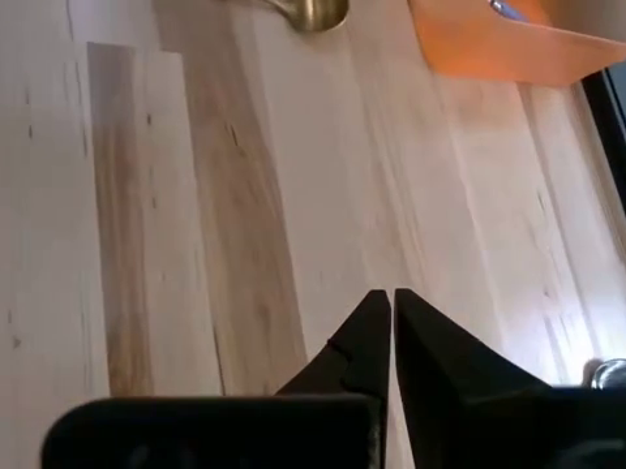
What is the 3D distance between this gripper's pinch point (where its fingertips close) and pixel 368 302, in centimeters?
1.6

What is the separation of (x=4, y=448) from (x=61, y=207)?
0.316 feet

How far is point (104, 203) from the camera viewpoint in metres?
0.203

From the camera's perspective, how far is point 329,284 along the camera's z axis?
0.233m

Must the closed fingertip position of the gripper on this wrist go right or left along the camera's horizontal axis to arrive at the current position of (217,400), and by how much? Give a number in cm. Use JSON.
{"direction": "left", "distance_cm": 2.9}

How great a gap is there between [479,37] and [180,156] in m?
0.204

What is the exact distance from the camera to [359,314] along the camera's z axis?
87 millimetres

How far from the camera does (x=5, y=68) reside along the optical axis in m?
0.204

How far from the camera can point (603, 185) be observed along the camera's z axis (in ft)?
1.151

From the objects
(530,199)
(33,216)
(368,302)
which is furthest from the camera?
(530,199)

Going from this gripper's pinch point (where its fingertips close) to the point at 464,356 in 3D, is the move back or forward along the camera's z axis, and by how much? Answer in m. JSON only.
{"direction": "back", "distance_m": 0.041}

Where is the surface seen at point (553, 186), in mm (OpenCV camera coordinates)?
(196, -39, 326)

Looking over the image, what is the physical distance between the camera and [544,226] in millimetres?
310

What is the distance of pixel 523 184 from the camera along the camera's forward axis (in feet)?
1.026

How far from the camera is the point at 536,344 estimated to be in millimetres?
276

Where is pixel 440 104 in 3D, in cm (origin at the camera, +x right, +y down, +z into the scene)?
(9.3, -9.5, 30.2)

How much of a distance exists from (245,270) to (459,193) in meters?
0.159

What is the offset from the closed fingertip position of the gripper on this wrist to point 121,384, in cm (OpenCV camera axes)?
(-10.1, 4.5, 7.9)

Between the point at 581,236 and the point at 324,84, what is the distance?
237 millimetres

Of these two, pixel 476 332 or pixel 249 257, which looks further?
pixel 476 332

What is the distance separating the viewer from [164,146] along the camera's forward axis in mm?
221

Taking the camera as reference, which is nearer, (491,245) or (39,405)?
(39,405)

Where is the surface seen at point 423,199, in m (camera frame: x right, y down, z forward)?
(0.073, -0.023, 0.273)

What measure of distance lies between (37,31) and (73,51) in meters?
0.017

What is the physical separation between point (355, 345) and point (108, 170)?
0.178 meters

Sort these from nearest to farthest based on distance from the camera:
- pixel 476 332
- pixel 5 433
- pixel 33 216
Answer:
pixel 5 433 → pixel 33 216 → pixel 476 332

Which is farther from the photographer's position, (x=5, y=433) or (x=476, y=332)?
(x=476, y=332)
